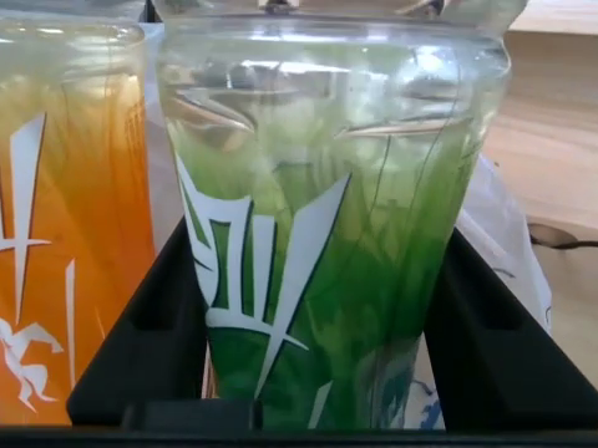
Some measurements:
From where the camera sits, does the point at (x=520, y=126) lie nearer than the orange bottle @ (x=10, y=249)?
no

